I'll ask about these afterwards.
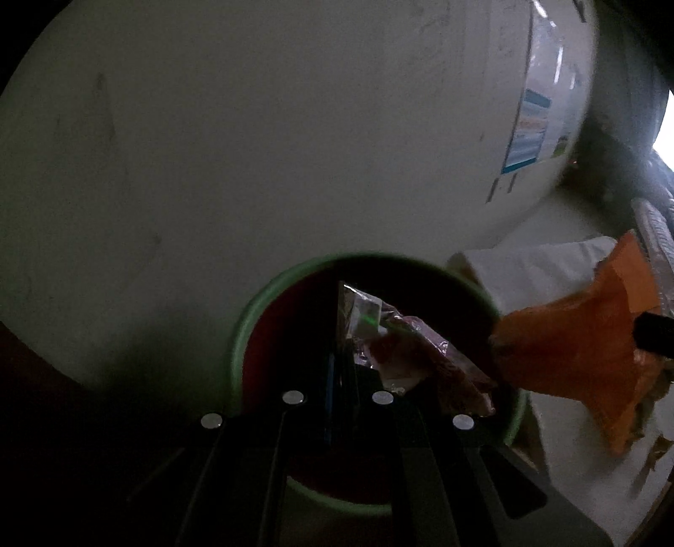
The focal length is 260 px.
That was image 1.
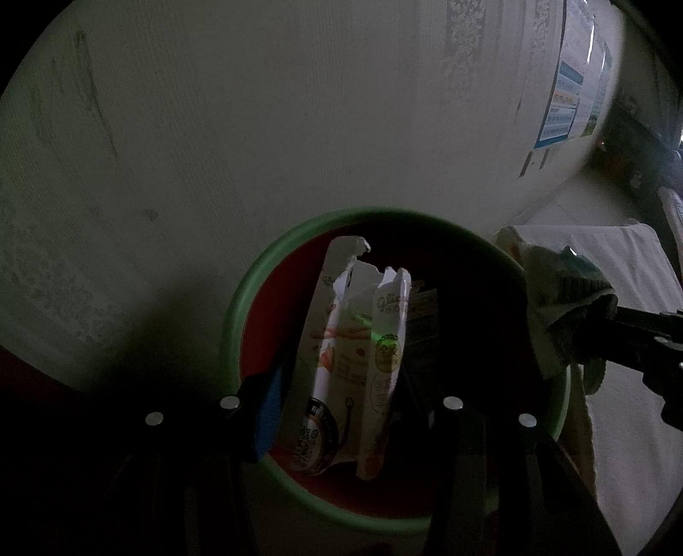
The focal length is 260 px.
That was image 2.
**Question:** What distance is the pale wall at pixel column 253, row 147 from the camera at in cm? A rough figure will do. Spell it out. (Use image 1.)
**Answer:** Twenty-two centimetres

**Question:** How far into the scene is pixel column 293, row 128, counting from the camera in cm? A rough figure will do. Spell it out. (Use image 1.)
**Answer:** Twenty-three centimetres

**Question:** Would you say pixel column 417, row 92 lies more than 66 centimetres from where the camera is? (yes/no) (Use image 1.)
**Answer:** No

